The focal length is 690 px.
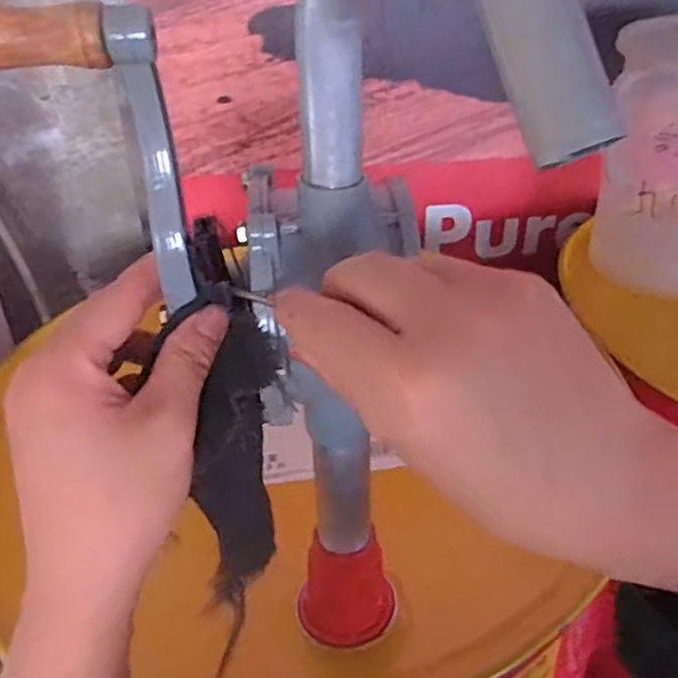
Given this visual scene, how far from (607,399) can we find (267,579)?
0.314 m

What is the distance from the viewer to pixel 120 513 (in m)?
0.260

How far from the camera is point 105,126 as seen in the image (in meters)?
0.835

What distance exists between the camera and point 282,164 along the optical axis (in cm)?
84.4

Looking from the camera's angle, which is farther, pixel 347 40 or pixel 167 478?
pixel 167 478

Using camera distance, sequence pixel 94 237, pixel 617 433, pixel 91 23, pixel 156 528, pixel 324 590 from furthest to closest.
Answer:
pixel 94 237, pixel 324 590, pixel 156 528, pixel 91 23, pixel 617 433

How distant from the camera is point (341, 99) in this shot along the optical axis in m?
0.258

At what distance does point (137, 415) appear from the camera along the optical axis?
267 mm

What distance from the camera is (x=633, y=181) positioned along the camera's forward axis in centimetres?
71.5

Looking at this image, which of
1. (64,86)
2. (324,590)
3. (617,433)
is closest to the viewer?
(617,433)

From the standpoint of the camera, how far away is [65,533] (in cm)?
25.2

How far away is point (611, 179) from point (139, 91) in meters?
0.611

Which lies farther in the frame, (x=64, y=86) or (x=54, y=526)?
(x=64, y=86)

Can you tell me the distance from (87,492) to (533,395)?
16.1cm

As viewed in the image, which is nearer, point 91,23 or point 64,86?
point 91,23

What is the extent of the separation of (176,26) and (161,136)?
0.572 meters

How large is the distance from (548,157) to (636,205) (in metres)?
0.638

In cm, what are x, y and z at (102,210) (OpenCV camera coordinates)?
(-29.1, -16.1, 88.4)

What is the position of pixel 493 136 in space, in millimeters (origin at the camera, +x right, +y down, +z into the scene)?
(205, -267, 879)

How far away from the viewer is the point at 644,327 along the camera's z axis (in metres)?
0.797

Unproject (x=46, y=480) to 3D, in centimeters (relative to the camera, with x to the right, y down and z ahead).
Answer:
(-10.1, 4.9, 25.4)

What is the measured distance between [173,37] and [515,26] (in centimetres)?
69.8

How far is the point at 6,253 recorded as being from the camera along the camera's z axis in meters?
0.803
